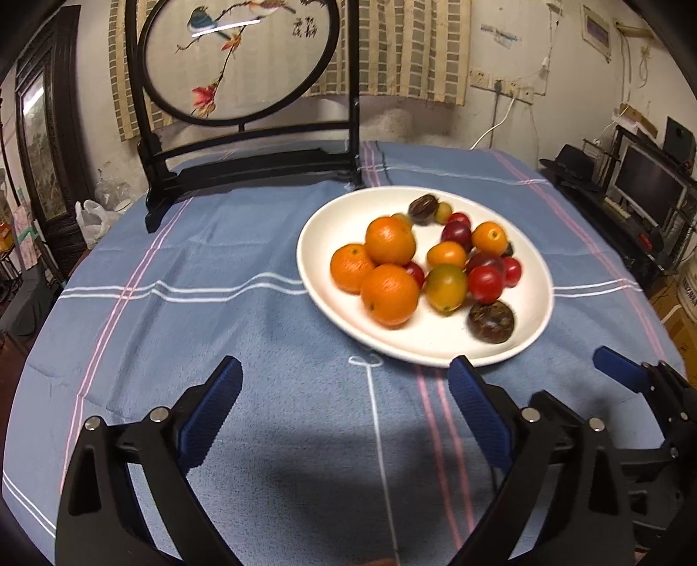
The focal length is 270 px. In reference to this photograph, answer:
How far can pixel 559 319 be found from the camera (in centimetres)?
21.2

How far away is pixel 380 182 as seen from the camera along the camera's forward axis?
41.9 centimetres

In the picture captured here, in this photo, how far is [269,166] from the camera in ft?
1.24

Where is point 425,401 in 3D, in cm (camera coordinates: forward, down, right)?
(17.1, 8.1, 5.7)

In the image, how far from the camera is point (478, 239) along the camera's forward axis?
9.18 inches

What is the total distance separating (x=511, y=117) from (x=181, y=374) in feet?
4.48

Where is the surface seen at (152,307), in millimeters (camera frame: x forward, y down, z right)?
(224, 22, -198)

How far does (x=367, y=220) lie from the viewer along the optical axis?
1.017ft

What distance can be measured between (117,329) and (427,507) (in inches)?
12.47

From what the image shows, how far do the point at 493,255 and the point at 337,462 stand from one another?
0.683 feet

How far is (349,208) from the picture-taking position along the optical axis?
305mm

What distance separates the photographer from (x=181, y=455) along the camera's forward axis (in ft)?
0.18

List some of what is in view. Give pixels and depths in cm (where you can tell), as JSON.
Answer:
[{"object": "white plate", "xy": [534, 322], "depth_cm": 18.3}, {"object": "black-framed round embroidered screen", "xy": [235, 57]}]

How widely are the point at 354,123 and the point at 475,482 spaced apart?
1.407 feet

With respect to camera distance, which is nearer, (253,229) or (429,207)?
(429,207)

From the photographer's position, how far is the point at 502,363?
0.614 feet

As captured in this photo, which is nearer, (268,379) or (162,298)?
(268,379)
